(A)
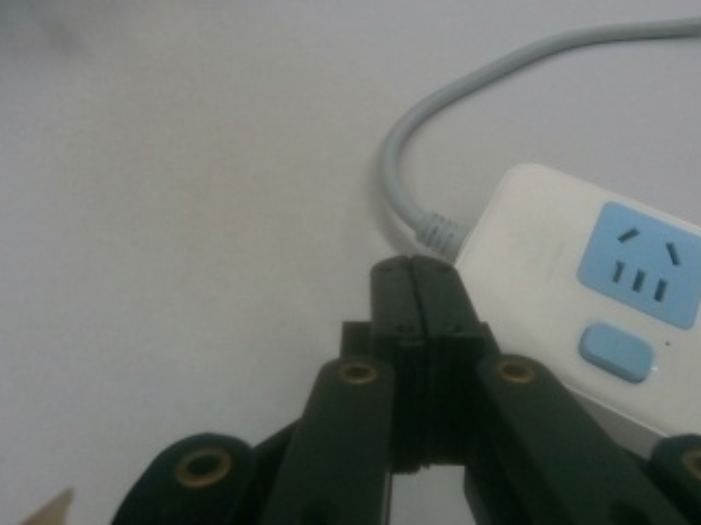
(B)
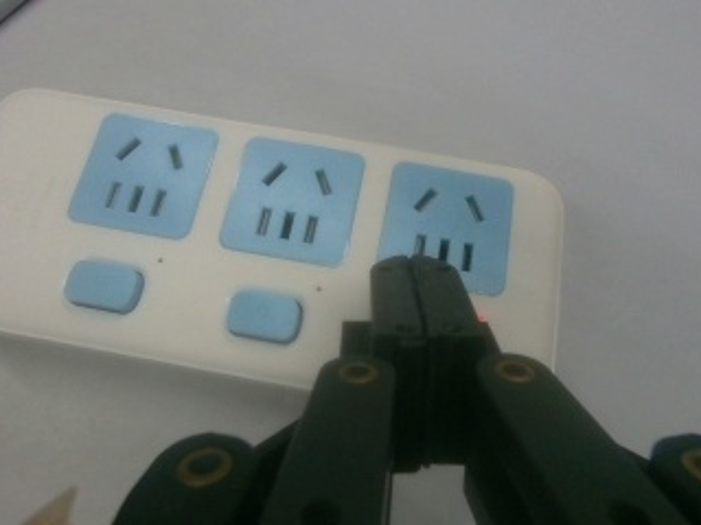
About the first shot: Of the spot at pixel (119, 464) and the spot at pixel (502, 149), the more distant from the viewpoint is the spot at pixel (502, 149).
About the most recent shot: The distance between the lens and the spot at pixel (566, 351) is fifteen centimetres.
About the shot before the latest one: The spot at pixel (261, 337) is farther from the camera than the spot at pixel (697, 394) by four centimetres.
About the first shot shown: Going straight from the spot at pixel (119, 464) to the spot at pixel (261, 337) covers six centimetres.
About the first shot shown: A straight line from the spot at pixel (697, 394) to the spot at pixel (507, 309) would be five centimetres long.
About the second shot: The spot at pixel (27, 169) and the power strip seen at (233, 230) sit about six centimetres from each other.
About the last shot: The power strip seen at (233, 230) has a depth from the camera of thirteen centimetres.
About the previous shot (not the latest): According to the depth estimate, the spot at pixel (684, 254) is fourteen centimetres from the camera.
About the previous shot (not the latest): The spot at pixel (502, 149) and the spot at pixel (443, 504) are fourteen centimetres apart.
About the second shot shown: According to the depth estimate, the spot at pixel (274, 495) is five centimetres from the camera.
